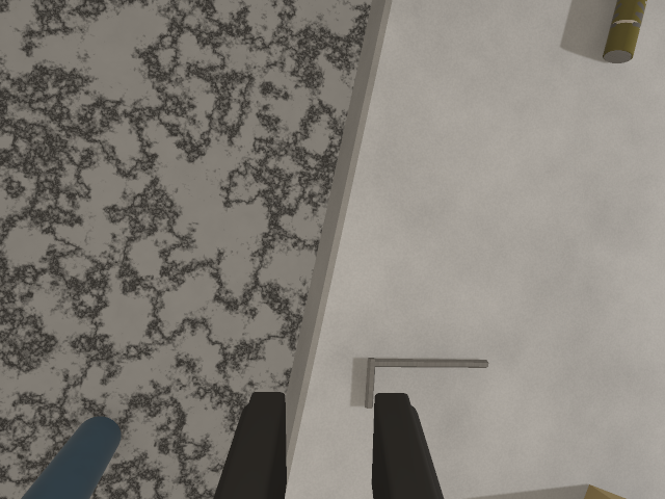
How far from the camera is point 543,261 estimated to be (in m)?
0.184

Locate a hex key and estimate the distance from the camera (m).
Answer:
(413, 363), 0.169 m

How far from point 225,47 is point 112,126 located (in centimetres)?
29.9

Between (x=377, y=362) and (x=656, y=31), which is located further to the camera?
(x=656, y=31)

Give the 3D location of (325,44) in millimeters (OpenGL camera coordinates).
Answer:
(-16, 475, -1076)

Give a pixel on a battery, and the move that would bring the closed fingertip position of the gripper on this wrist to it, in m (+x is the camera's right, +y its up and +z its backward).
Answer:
[623, 30], offset (0.113, 0.130, -0.067)

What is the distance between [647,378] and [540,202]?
90mm

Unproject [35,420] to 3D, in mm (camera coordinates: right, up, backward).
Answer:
(-611, -352, -957)

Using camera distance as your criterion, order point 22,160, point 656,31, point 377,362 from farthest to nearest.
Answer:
point 22,160 > point 656,31 > point 377,362

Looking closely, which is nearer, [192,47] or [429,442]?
[429,442]

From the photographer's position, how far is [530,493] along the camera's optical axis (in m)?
0.184

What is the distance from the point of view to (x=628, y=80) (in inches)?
7.51

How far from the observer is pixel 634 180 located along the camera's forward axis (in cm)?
19.2

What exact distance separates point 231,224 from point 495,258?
907mm

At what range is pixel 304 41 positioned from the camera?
106.6cm

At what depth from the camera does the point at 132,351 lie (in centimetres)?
99.6

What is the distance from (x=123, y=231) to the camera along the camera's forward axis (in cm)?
98.8

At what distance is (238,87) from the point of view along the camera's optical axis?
40.75 inches

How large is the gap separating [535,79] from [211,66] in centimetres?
96.9
